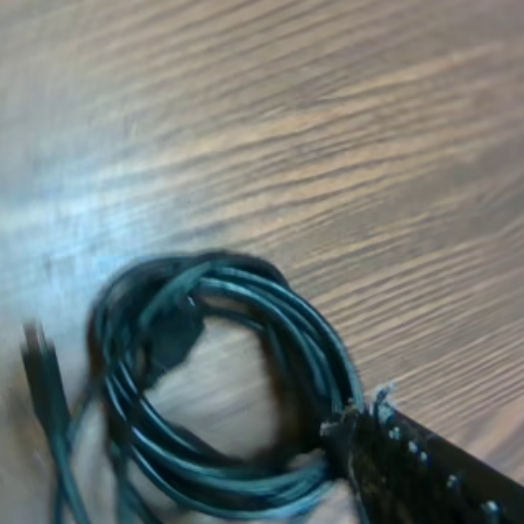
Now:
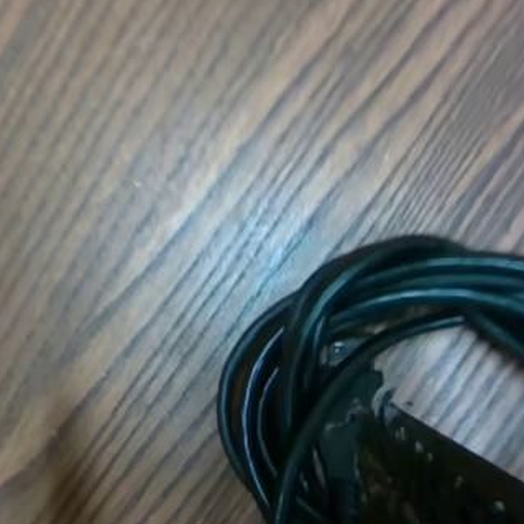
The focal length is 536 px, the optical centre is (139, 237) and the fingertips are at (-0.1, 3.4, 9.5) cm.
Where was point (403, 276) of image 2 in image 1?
[249, 282]
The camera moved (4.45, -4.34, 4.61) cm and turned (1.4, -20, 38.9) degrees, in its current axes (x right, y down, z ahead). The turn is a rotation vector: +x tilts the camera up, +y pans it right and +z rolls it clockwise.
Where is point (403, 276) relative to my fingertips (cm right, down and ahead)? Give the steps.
Same point in image 1: (249, 282)
Lens distortion: small
Corrected for the turn = (249, 282) rotated by (-1.4, 20, -38.9) degrees = (463, 143)
Parallax in y = 143 - 276 = -133 px
Pixels from centre = 143 - 237 = -94 px
Depth = (focal length * move down - pixels from centre * move ahead) / parallax = (536 * (-4.34) - (-94) * 4.61) / (-133) = (-2326.24 - (-433.34)) / (-133) = -1892.9 / (-133) = 14.2 cm
Right of the camera = (x - centre x) * depth / focal length = (403 - 139) * 14.2 / 536 = 7.0 cm
Down from the camera = (y - centre y) * depth / focal length = (276 - 237) * 14.2 / 536 = 1.0 cm
Offset = (right, down, depth) - fingertips = (7.0, 1.0, 14.2) - (-0.1, 3.4, 9.5) = (7.1, -2.4, 4.7) cm
Would closing now pinch that exact spot? no
